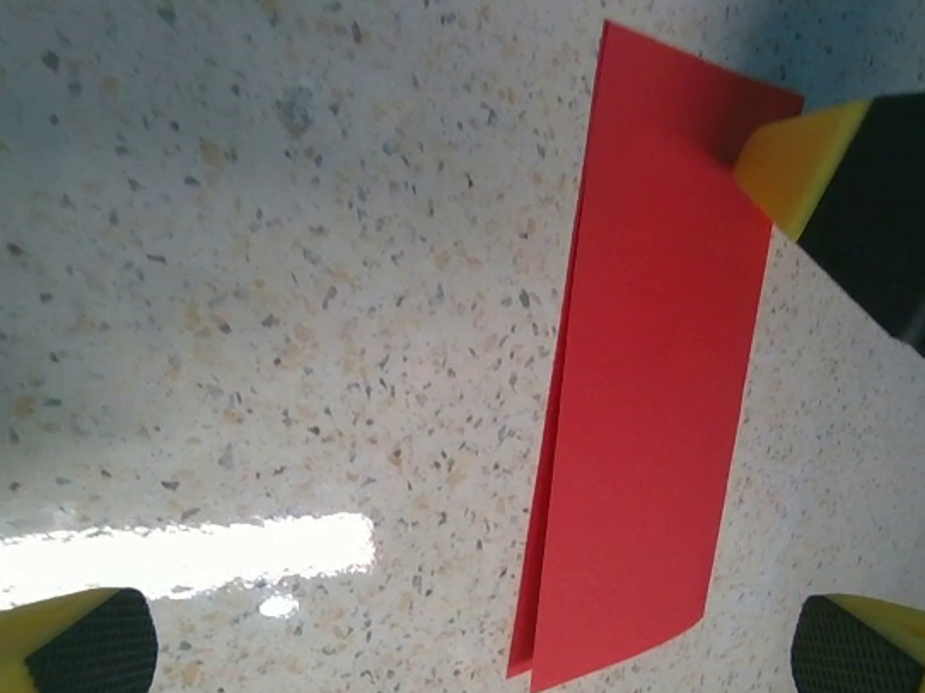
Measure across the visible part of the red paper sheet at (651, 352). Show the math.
Actual size ≈ 20.1 cm
Opposite edges: (596, 669), (703, 62)
Apparent size = √((703 - 596)² + (669 - 62)²) = 616 px
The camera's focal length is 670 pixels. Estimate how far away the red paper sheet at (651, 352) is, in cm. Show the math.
Distance from the camera = focal length × actual size / apparent size = 670 × 20.1 / 616 = 21.9 cm
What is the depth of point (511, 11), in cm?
14.8
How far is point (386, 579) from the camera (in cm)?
16.9
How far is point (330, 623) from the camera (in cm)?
16.2
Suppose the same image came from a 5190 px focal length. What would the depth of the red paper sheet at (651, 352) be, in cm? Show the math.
Distance from the camera = focal length × actual size / apparent size = 5190 × 20.1 / 616 = 169.3 cm
